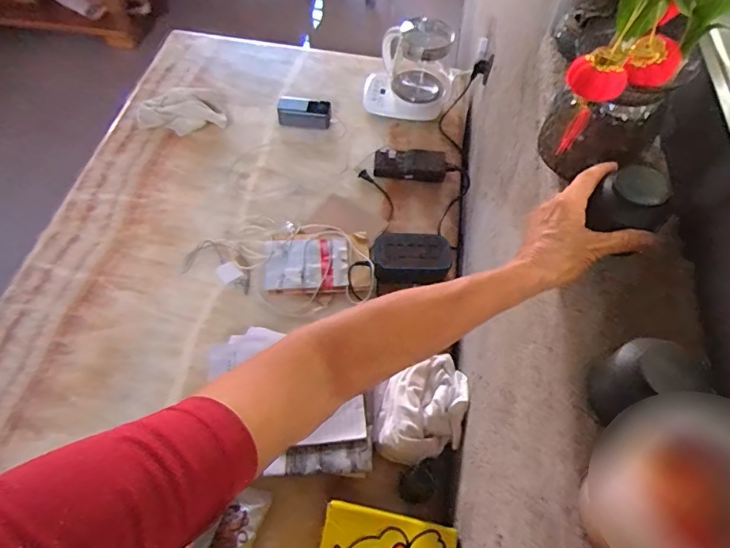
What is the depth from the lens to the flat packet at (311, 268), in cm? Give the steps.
Edges: (263, 264), (349, 264)
Physical size parallel to the image plane ≈ 17.6 cm
Size in the image = 349 − 263 = 86 px
Focal length ≈ 480 px
Distance from the camera = focal length × physical size / size in the image = 480 × 17.6 / 86 = 98.2 cm
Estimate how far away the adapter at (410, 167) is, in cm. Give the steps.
Edges: (373, 160), (448, 167)
Physical size parallel to the image plane ≈ 17.5 cm
Size in the image = √((448 − 373)² + (167 − 160)²) = 75 px
Distance from the camera = focal length × physical size / size in the image = 480 × 17.5 / 75 = 112.0 cm
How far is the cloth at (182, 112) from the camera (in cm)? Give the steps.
Edges: (136, 121), (225, 102)
Physical size parallel to the image plane ≈ 22.4 cm
Size in the image = √((225 − 136)² + (121 − 102)²) = 91 px
Distance from the camera = focal length × physical size / size in the image = 480 × 22.4 / 91 = 118.2 cm
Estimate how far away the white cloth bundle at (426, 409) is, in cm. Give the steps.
Edges: (420, 362), (420, 462)
Physical size parallel to the image plane ≈ 16.5 cm
Size in the image = 462 − 362 = 100 px
Distance from the camera = focal length × physical size / size in the image = 480 × 16.5 / 100 = 79.2 cm
